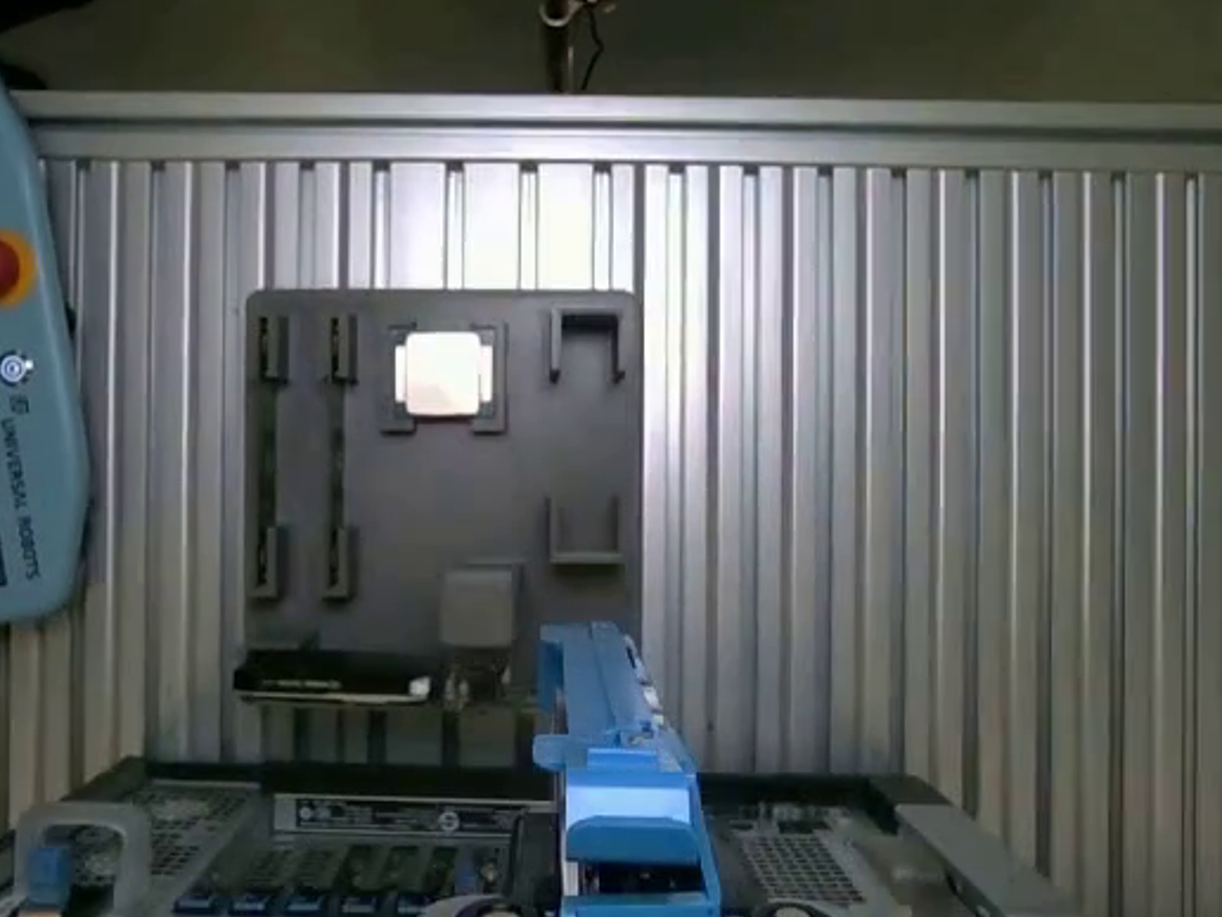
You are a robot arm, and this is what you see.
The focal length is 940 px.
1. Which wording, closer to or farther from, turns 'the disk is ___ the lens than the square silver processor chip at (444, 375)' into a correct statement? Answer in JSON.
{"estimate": "closer to"}
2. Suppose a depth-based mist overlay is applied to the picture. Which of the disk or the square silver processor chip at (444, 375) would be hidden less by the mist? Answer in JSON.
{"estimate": "the disk"}
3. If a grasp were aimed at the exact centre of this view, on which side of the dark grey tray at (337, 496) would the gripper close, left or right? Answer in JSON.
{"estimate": "right"}
